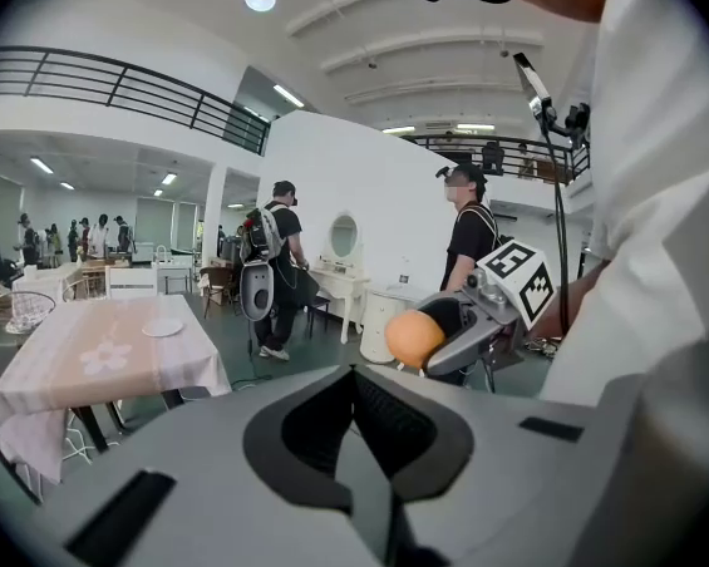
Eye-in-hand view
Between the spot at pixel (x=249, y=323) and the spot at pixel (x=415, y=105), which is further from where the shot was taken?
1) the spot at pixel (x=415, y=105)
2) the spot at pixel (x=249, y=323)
1
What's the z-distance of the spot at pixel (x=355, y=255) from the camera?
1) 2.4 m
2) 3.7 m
1
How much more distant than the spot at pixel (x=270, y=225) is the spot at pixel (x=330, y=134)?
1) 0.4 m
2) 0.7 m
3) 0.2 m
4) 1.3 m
4
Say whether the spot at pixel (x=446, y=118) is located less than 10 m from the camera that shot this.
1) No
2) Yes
2
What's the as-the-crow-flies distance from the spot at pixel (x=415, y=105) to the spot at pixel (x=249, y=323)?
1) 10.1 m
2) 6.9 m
2
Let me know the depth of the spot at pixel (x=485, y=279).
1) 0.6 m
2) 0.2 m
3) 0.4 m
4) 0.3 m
2
